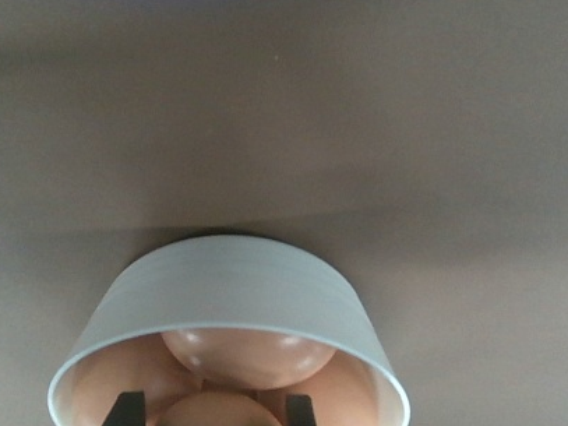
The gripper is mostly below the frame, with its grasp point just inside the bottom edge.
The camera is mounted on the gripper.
In this camera frame, the fingers aim at the orange-brown egg @ <133, 365> once they move up.
In the left-right direction, the orange-brown egg @ <133, 365> is displaced from the claw by 2.7cm left.
